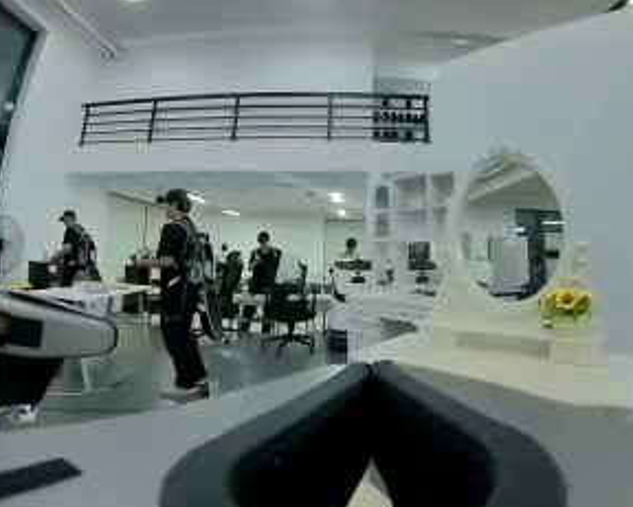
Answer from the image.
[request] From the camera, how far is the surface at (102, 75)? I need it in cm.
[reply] 526.1 cm
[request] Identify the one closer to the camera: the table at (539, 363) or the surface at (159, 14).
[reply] the table at (539, 363)
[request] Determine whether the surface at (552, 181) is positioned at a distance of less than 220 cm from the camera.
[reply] yes
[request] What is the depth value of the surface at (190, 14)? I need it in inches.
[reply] 188.0 in
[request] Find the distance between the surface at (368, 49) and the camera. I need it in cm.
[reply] 485.1 cm
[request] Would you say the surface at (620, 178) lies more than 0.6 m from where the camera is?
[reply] yes
